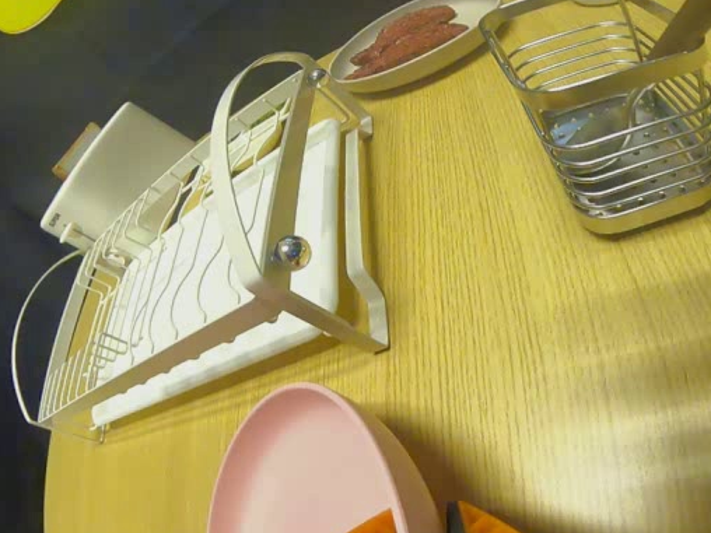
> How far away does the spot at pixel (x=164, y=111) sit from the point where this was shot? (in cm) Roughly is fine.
It's about 73 centimeters away.
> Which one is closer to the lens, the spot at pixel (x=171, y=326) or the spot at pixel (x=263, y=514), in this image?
Pretty sure it's the spot at pixel (x=263, y=514).
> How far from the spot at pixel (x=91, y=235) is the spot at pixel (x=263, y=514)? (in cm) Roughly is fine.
Roughly 48 centimeters.
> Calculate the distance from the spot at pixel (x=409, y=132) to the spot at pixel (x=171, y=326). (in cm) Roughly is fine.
Approximately 28 centimeters.
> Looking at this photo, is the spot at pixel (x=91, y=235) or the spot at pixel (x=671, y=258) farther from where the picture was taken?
The spot at pixel (x=91, y=235) is more distant.
